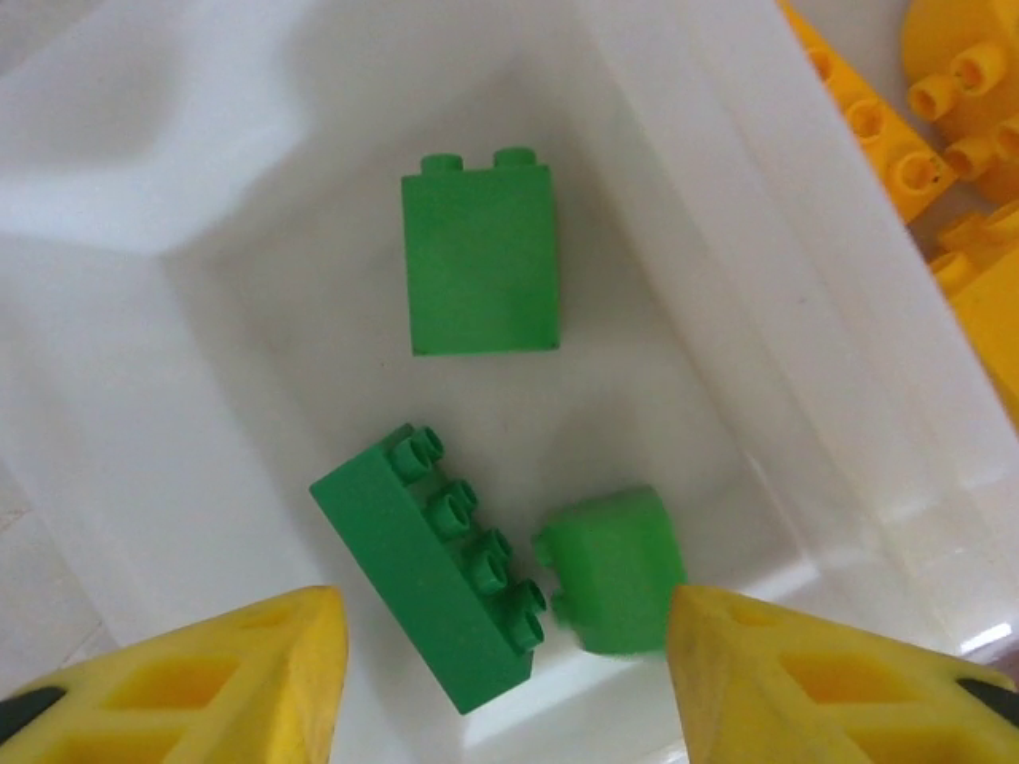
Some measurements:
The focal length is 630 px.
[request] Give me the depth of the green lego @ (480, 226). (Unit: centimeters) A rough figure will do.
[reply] 13 cm
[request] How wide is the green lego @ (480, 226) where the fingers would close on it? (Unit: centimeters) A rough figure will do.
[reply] 3 cm
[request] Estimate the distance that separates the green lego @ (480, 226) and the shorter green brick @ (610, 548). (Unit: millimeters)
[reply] 75 mm
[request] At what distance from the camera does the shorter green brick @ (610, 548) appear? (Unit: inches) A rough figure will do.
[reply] 5 in
